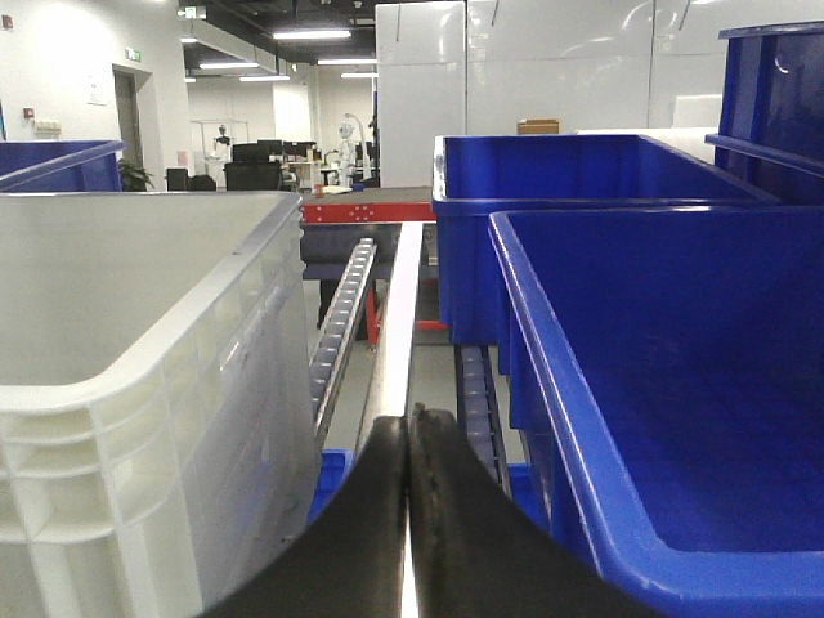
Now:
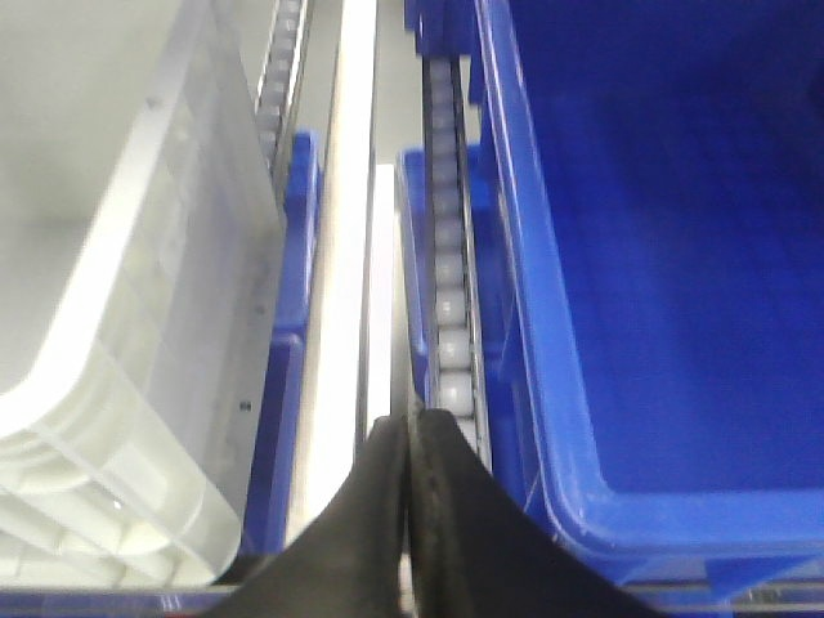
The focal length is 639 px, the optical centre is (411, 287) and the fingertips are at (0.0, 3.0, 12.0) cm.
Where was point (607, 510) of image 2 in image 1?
[671, 566]
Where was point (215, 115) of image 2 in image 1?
[278, 302]
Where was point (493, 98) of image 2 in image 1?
[517, 302]
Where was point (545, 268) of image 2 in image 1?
[576, 390]
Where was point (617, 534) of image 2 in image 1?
[684, 589]
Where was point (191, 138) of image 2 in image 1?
[259, 300]
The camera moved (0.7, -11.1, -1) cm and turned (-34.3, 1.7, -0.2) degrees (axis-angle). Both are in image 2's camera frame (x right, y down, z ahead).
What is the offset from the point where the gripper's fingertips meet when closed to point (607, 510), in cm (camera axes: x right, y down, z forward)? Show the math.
Match in image 1: (671, 566)
Lens distortion: small
With the camera's turn undone = (671, 566) rotated by (34.3, -1.7, 0.2) degrees = (632, 166)
Parallax in y = 166 - 510 = -344 px
Pixels from centre = 166 - 287 = -121 px
Depth = (focal length * move down - pixels from centre * move ahead) / parallax = (639 * (-11.1) - (-121) * (-1)) / (-344) = (-7092.9 - 121) / (-344) = -7213.9 / (-344) = 21.0 cm
Right of the camera = (x - centre x) * depth / focal length = (607 - 411) * 21.0 / 639 = 6.4 cm
Down from the camera = (y - centre y) * depth / focal length = (510 - 287) * 21.0 / 639 = 7.3 cm
From the fingertips = (right, down, depth) - fingertips = (6.4, 7.3, 21.0) - (0.0, 3.0, 12.0) = (6.4, 4.3, 9.0) cm
Would the fingertips close on that exact spot? no
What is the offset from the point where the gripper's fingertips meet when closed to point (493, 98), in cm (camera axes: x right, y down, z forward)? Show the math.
Match in image 1: (517, 302)
Lens distortion: small
With the camera's turn undone = (517, 302) rotated by (34.3, -1.7, 0.2) degrees = (516, -126)
Parallax in y = -126 - 98 = -224 px
Pixels from centre = -126 - 287 = -413 px
Depth = (focal length * move down - pixels from centre * move ahead) / parallax = (639 * (-11.1) - (-413) * (-1)) / (-224) = (-7092.9 - 413) / (-224) = -7505.9 / (-224) = 33.5 cm
Right of the camera = (x - centre x) * depth / focal length = (493 - 411) * 33.5 / 639 = 4.3 cm
Down from the camera = (y - centre y) * depth / focal length = (98 - 287) * 33.5 / 639 = -9.9 cm
From the fingertips = (right, down, depth) - fingertips = (4.3, -9.9, 33.5) - (0.0, 3.0, 12.0) = (4.3, -12.9, 21.5) cm
Would the fingertips close on that exact spot? no
